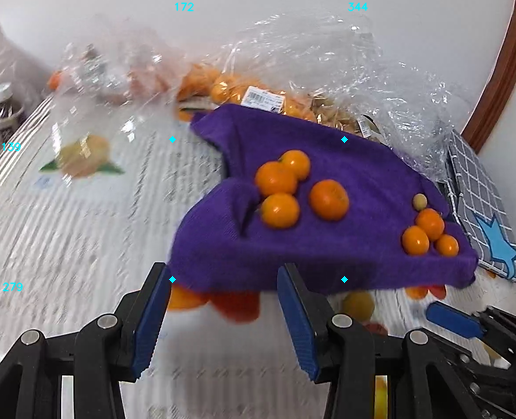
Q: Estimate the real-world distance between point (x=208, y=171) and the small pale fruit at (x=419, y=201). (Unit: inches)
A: 11.5 inches
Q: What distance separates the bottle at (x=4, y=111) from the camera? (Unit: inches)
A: 9.0 inches
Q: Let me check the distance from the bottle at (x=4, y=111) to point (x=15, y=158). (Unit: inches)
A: 4.8 inches
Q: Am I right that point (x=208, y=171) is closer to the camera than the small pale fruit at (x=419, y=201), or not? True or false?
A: true
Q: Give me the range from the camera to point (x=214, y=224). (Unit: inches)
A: 7.2 inches
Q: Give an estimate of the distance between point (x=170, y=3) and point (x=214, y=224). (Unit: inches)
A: 15.5 inches
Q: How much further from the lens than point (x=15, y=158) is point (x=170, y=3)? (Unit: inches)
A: 5.3 inches
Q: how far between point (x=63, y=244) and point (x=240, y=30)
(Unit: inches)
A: 14.9 inches
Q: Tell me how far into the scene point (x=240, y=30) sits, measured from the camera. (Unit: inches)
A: 13.8 inches
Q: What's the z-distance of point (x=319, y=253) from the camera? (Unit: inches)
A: 7.6 inches
